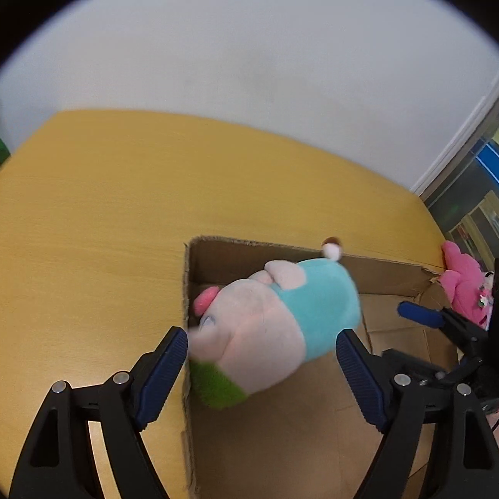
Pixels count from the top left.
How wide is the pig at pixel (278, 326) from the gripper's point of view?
Approx. 0.091 m.

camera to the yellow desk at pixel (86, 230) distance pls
Approx. 0.254 m.

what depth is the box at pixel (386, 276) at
Approx. 0.342 m.

